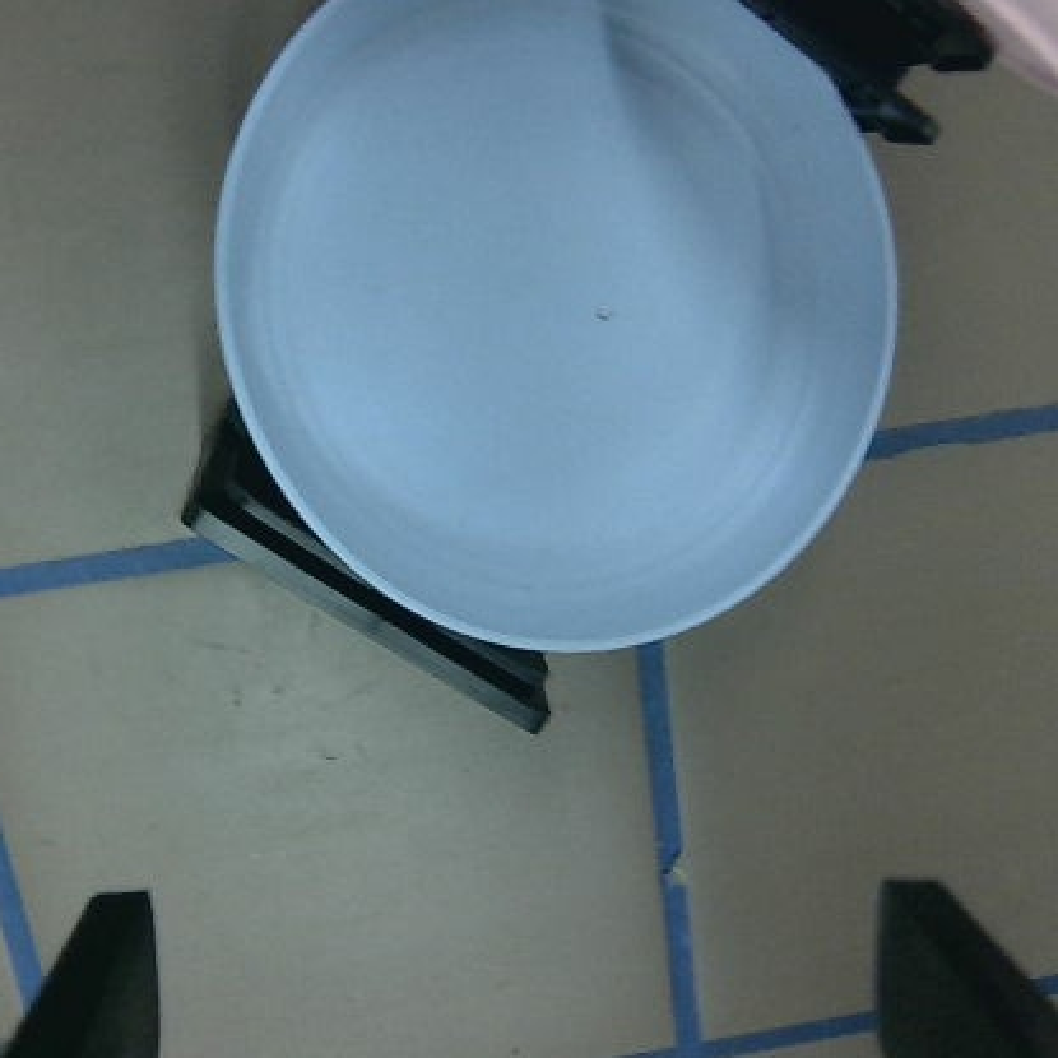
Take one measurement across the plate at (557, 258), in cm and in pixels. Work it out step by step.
Actual size ≈ 20.2 cm
Opposite edges: (276, 66), (827, 515)
Size in pixels = √((827 - 276)² + (515 - 66)²) = 711 px
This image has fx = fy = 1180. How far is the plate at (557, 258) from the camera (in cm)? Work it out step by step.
Distance = focal length · actual size / size in pixels = 1180 · 20.2 / 711 = 33.5 cm
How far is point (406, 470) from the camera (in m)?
0.350
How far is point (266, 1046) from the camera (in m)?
0.452
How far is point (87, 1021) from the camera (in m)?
0.119
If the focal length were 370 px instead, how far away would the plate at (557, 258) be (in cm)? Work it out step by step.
Distance = focal length · actual size / size in pixels = 370 · 20.2 / 711 = 10.5 cm
